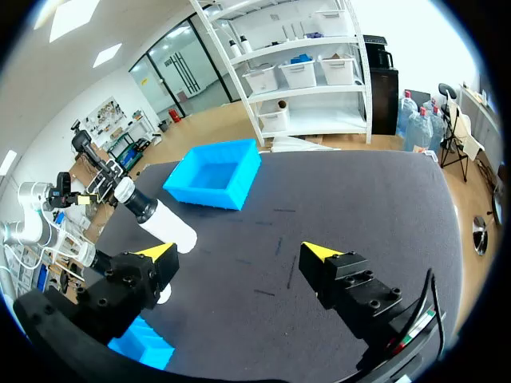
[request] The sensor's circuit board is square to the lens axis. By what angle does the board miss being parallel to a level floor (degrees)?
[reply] Approximately 44 degrees
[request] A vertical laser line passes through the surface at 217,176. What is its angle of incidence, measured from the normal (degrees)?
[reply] Approximately 1 degree
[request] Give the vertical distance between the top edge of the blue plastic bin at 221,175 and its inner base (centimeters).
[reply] Approximately 7 cm
